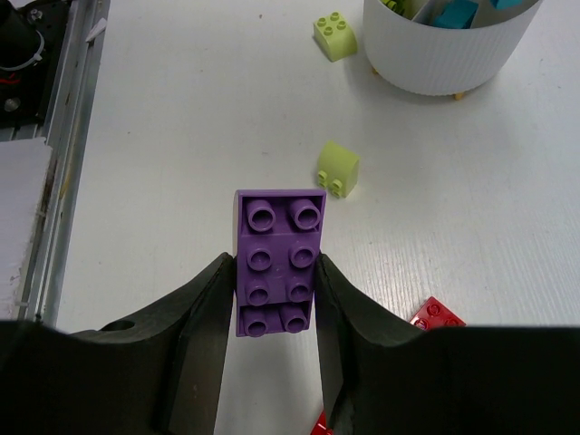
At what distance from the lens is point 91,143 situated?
396 millimetres

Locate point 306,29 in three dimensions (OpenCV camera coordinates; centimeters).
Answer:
(2.0, -23.0, 41.9)

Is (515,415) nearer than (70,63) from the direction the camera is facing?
Yes

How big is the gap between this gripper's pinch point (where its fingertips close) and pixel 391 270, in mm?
181

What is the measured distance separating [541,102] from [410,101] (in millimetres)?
125

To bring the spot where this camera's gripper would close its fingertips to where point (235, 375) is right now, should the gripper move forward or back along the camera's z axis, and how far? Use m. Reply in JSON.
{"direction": "forward", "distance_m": 0.138}

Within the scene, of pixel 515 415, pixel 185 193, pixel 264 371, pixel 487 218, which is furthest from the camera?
pixel 185 193

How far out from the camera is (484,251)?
29.9cm

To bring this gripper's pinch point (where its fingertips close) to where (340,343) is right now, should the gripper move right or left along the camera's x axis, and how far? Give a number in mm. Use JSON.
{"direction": "right", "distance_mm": 17}

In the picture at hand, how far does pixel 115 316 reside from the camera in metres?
0.32

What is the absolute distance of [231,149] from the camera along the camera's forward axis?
0.37 m

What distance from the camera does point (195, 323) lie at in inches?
3.25

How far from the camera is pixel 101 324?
1.039ft

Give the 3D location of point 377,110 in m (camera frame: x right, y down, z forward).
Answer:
(0.090, -0.116, 0.365)

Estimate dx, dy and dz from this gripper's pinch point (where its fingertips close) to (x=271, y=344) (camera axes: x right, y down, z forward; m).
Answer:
(-0.009, 0.084, 0.143)

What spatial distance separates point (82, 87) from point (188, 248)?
11.31 inches

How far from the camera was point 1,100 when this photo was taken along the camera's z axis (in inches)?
16.62

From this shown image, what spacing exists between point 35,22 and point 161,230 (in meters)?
0.38

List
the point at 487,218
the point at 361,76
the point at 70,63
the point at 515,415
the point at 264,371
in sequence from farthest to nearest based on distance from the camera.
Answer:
the point at 70,63, the point at 361,76, the point at 487,218, the point at 264,371, the point at 515,415

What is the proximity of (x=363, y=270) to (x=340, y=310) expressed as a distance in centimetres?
22.5

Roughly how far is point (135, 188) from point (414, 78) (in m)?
0.29

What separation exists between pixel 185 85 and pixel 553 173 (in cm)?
38.8

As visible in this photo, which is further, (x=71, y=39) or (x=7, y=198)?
(x=71, y=39)

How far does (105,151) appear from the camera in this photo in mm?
389

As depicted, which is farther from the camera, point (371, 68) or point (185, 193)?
point (371, 68)

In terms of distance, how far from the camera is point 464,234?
30.7 cm

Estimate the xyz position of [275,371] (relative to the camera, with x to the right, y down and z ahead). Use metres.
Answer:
(-0.012, 0.119, 0.285)
